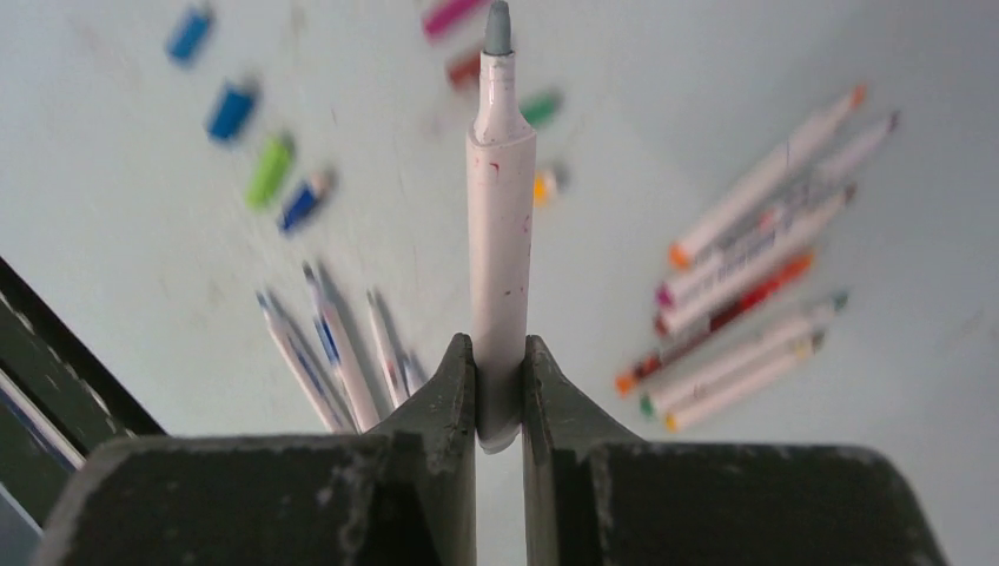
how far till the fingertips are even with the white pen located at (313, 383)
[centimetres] 6.6 centimetres
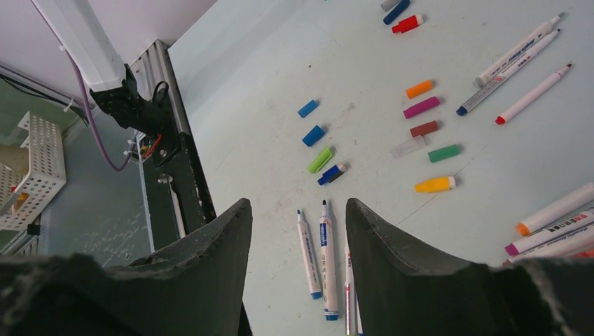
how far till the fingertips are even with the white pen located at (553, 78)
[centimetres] 18.3 centimetres
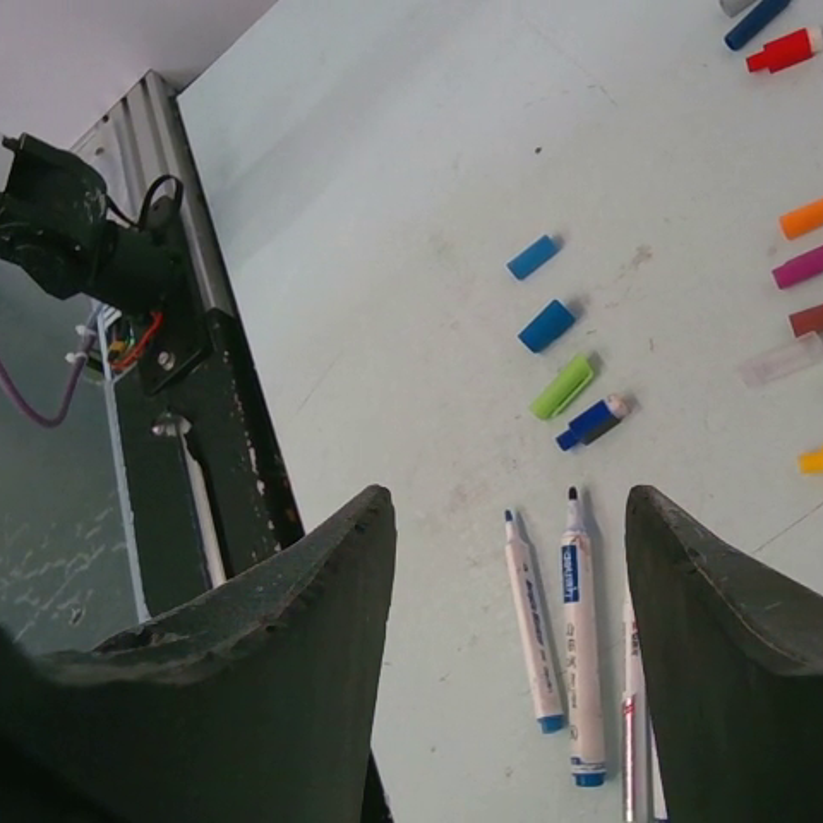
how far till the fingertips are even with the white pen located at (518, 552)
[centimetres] 10.6 centimetres
